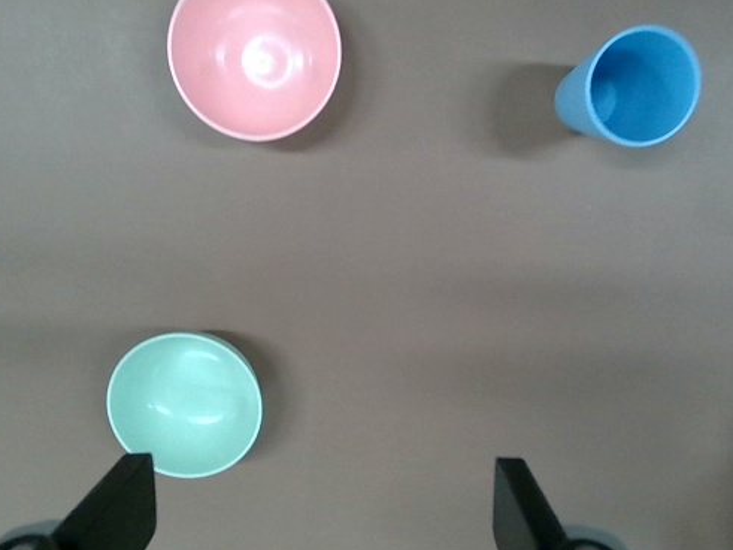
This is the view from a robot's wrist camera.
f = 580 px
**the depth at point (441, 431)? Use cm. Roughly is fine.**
57 cm, roughly.

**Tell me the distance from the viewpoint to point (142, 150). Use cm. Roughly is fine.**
Roughly 51 cm.

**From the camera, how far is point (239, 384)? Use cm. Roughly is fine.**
Depth: 55 cm.

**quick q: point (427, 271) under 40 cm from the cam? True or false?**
false

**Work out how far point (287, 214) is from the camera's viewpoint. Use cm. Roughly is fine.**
Roughly 53 cm from the viewpoint.

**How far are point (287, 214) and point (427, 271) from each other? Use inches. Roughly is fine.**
Looks like 5 in.

